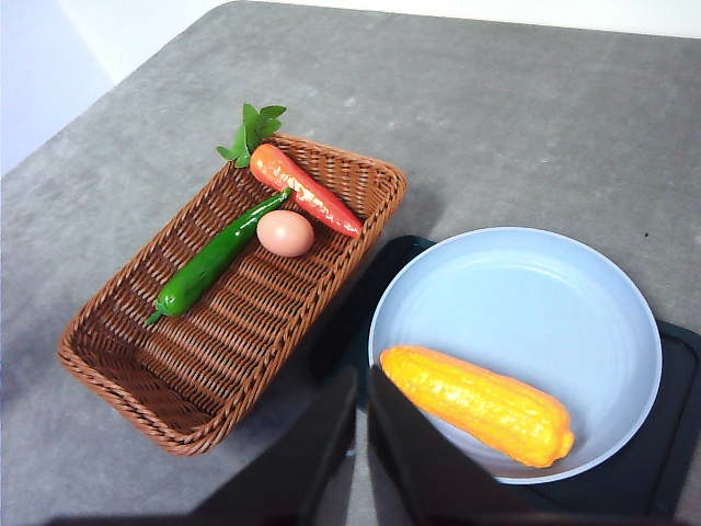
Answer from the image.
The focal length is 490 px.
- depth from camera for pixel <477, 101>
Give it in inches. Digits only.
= 23.0
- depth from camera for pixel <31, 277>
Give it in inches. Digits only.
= 22.8
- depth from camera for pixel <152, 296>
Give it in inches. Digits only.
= 18.4
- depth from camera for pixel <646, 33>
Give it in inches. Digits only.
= 23.0
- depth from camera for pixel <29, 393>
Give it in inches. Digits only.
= 18.6
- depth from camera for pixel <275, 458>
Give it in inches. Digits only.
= 3.1
